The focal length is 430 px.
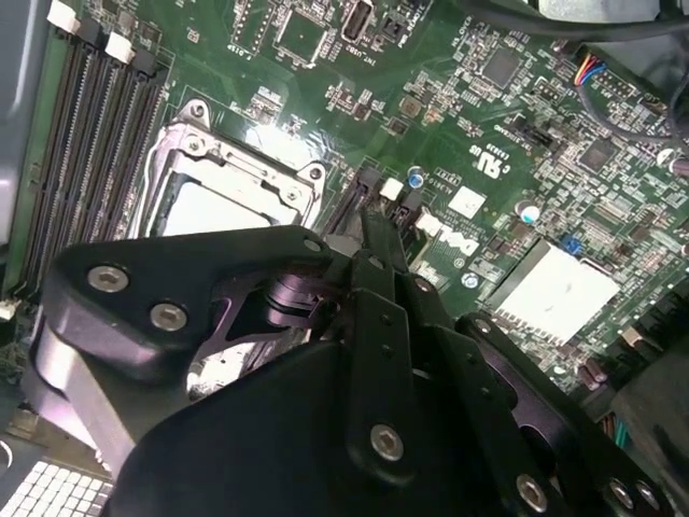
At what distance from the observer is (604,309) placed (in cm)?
22.0

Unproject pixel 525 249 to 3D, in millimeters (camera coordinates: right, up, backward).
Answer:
(88, 3, -205)

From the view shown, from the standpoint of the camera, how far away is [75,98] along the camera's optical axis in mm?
176

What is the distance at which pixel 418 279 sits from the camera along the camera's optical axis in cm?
13.4

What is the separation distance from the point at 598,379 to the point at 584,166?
11.9 cm

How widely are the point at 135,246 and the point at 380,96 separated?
0.407ft

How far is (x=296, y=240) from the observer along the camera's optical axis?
4.59 inches

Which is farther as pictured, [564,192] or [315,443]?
[564,192]

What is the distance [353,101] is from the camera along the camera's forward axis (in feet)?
0.575

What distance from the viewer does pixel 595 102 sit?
0.172 meters

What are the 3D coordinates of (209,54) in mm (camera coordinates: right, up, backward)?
(-53, 80, -168)

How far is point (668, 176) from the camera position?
18.6 cm

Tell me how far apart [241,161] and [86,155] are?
7.0 cm

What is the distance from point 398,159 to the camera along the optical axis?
18.6cm

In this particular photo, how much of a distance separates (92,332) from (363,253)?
0.078 metres

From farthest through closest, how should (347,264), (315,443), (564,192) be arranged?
1. (564,192)
2. (347,264)
3. (315,443)

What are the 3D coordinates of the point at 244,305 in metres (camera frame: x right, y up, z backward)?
(-0.025, -0.013, -0.111)

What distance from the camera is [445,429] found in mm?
81

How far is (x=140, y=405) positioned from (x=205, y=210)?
13.8 cm

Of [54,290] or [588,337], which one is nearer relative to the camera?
[54,290]

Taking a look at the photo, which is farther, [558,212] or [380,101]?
[558,212]

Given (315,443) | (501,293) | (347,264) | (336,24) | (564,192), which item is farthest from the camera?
(501,293)

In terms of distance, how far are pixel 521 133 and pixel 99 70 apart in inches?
6.87
